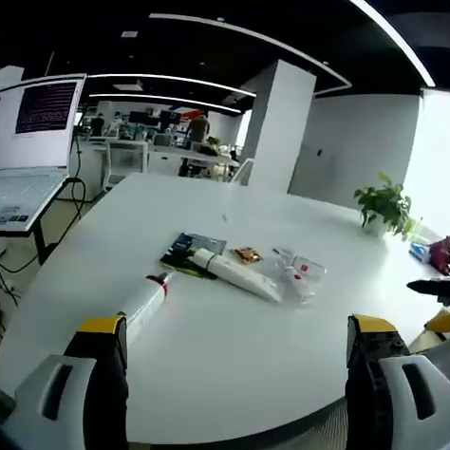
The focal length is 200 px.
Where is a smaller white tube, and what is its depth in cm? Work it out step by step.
Pixel: (224, 268)
Edge pixels: (194, 254), (279, 294)
Size in the image = sqrt((279 - 194)**2 + (294 - 254)**2) = 94 px
Real size ~ 18.1 cm
Distance from the camera = focal length * real size / size in the image = 200 * 18.1 / 94 = 38.5 cm
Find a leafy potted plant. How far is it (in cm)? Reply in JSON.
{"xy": [384, 211], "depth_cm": 86.5}
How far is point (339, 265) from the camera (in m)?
0.54
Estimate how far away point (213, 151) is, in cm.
309.1
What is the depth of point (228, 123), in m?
5.45
